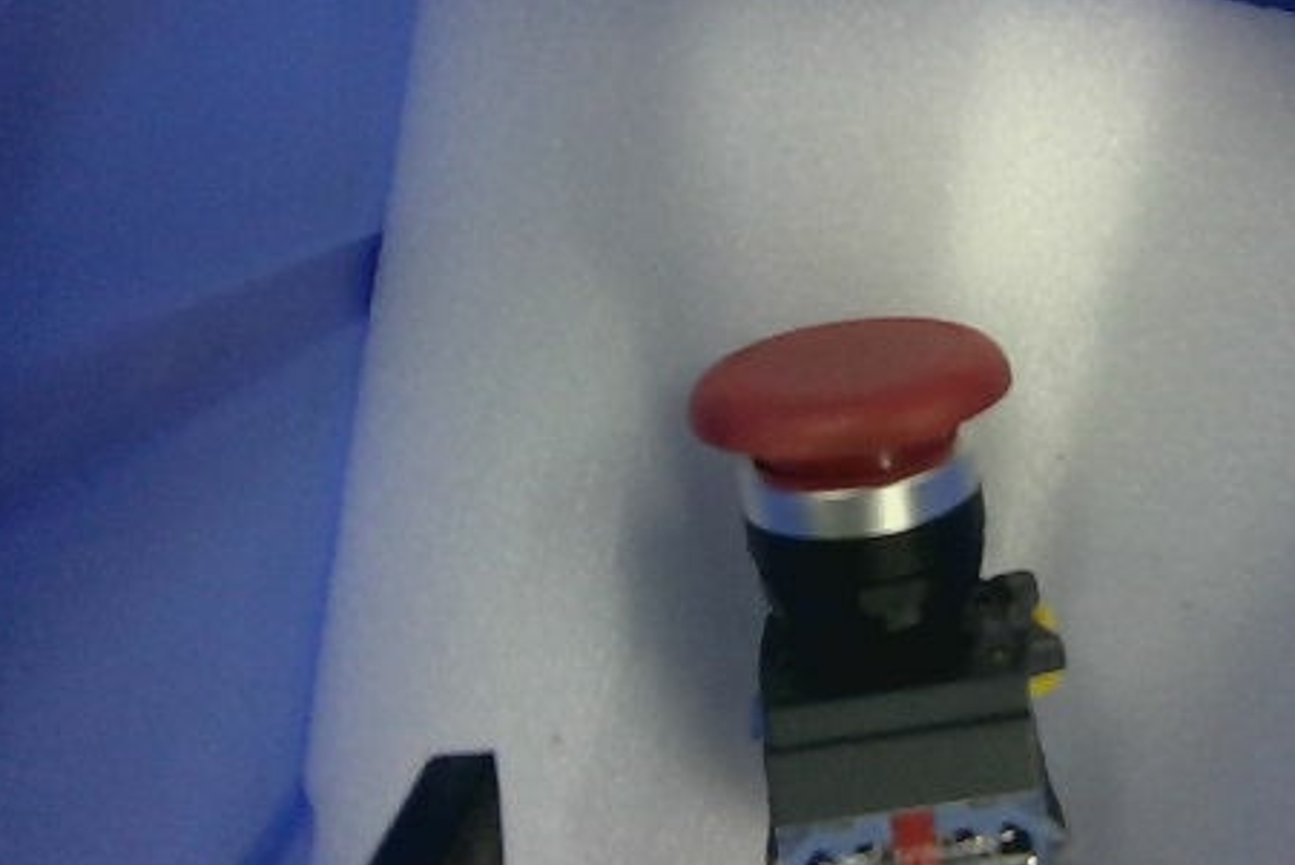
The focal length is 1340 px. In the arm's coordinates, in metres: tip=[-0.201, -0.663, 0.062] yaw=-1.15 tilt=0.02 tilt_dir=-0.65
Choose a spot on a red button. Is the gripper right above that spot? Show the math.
Red button: at (851, 400)
Spot straight below the gripper: (899, 780)
Error right in the picture ≈ -0.005 m
Error up in the picture ≈ 0.047 m
Picture right, in the arm's axes = (cos(yaw), sin(yaw)) = (cos(-1.15), sin(-1.15)) = (0.408, -0.913)
Picture up, in the arm's axes = (-sin(yaw), cos(yaw)) = (0.913, 0.408)
Move = error right × picture right + error up × picture up = -0.005 × (0.408, -0.913) + 0.047 × (0.913, 0.408) = (0.041, 0.024) m
Goal = tip + move = (-0.201, -0.663) + (0.041, 0.024) = (-0.160, -0.639) m
Length of the move = √(0.041² + 0.024²) = 0.048 m
Lined up (within 0.02 m)? 0.048 ≥ 0.02, so no
